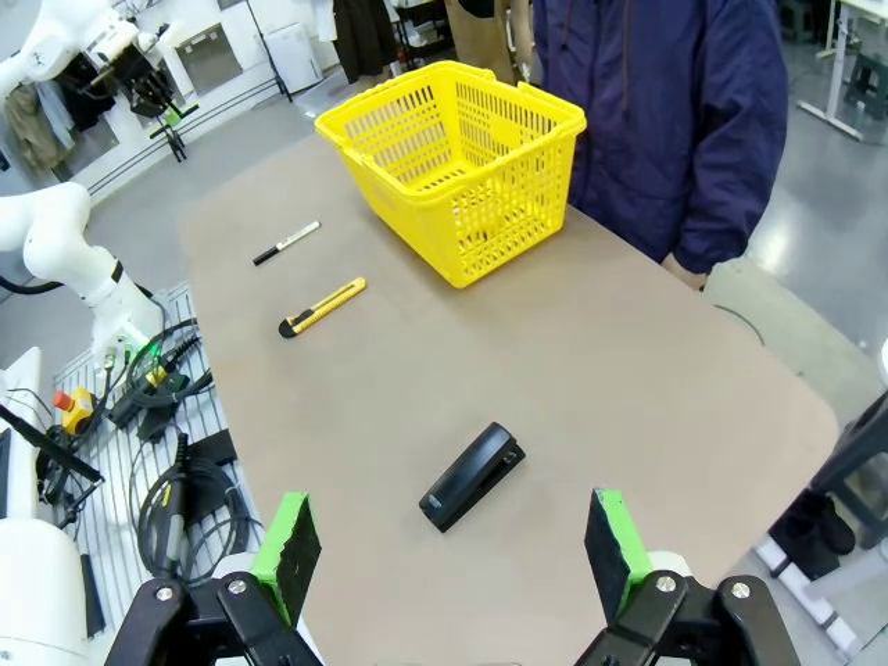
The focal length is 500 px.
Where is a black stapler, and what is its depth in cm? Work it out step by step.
Location: (491, 457)
Edge pixels: (427, 515), (511, 436)
Size in pixels = sqrt((511 - 427)^2 + (515 - 436)^2) = 115 px
Real size ≈ 11.2 cm
Distance = focal length * real size / size in pixels = 500 * 11.2 / 115 = 48.7 cm
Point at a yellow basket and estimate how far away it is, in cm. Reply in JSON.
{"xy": [458, 156], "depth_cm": 85.8}
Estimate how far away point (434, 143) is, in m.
0.84
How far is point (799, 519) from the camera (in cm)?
105.3
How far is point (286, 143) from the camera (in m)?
3.14
